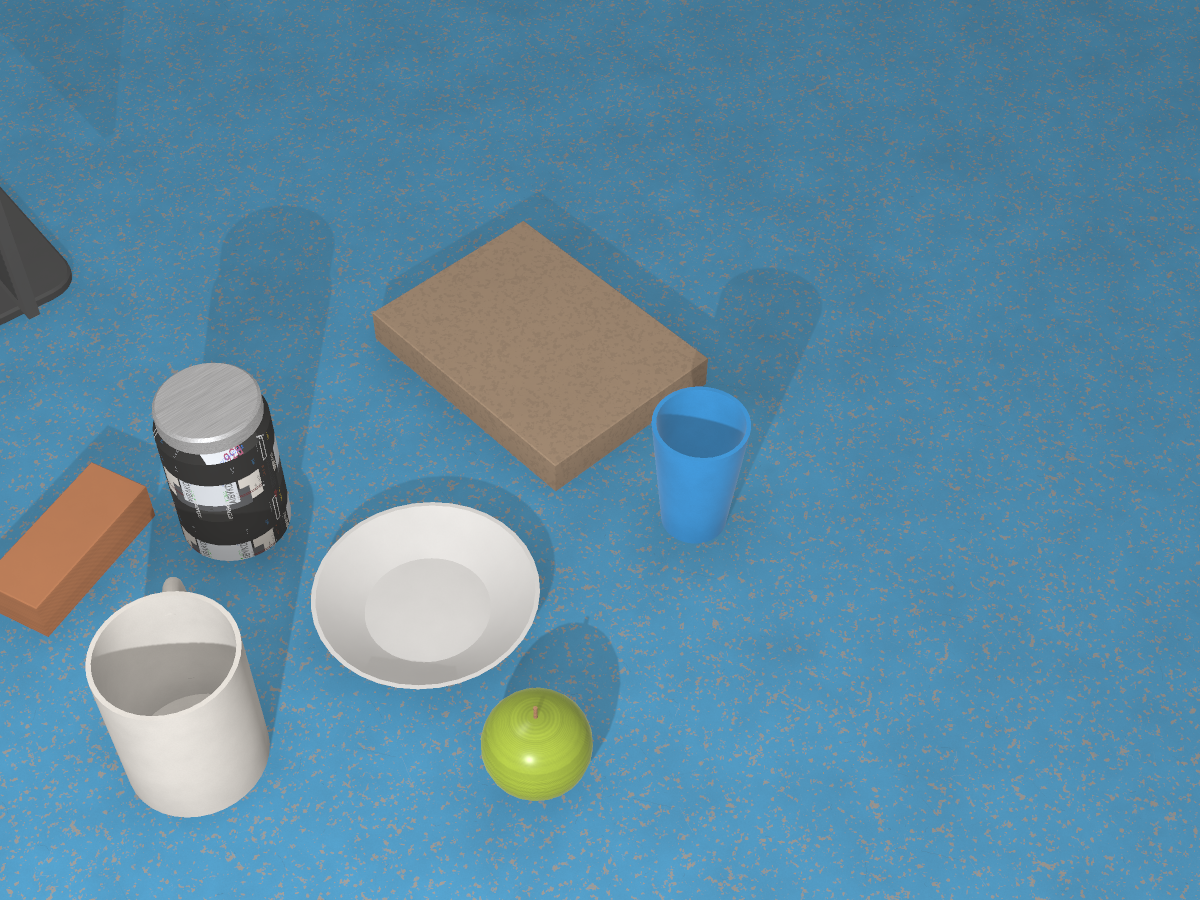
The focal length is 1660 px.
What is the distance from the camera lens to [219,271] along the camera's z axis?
1316 mm

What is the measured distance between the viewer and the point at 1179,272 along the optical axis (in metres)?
1.323

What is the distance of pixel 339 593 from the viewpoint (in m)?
1.099

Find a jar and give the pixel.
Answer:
[221, 461]

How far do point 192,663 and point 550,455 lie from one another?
283 millimetres

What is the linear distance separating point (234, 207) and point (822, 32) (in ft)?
1.839

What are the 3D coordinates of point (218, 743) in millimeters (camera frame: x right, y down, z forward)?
(-221, 170, 963)

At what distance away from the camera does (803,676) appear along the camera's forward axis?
107.6cm

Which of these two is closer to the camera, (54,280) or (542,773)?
(542,773)

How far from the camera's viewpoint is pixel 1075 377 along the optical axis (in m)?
1.249

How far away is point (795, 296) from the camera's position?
1303mm

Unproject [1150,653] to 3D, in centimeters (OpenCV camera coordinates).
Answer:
(36.1, 13.3, 109.0)

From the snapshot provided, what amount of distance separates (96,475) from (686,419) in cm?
40.5

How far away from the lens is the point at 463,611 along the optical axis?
3.617ft

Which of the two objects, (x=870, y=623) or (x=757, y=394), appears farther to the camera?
(x=757, y=394)

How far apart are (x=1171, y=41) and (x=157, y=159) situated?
913 millimetres

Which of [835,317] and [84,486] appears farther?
[835,317]

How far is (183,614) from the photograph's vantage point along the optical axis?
0.993 metres
